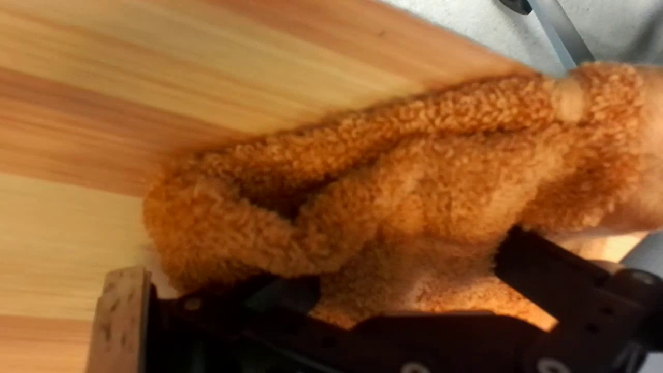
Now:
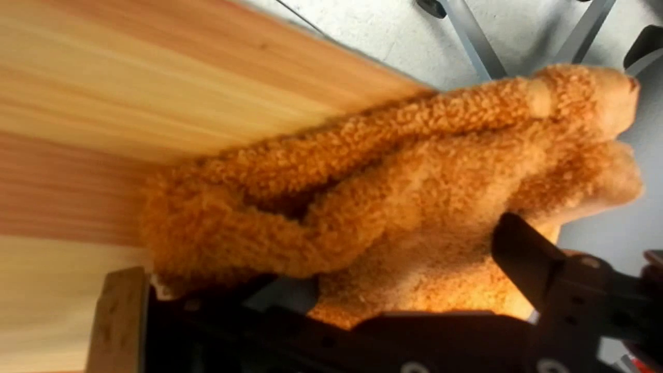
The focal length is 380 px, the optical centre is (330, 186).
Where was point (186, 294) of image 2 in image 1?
on the gripper
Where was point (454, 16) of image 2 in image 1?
[541, 10]
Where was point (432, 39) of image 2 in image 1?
[515, 37]
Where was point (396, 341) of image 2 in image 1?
on the gripper
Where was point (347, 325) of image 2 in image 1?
on the gripper
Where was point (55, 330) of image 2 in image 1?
hidden
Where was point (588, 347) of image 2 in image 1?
on the gripper
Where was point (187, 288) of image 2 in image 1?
on the gripper
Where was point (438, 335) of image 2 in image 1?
on the gripper
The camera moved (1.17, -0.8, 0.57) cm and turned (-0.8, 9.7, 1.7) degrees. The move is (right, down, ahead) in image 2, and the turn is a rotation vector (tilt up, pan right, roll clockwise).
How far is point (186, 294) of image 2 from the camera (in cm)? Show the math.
Match in image 1: it moves with the camera, so can't triangulate
Depth: about 10.5 cm
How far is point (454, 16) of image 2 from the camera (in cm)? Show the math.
Match in image 1: (541, 10)
Lens distortion: small
With the camera's turn undone = (541, 10) rotated by (0.8, -9.7, -1.7) degrees = (460, 12)
Parallax in x = 460 - 454 = 6 px, too small to triangulate
Depth: about 65.4 cm
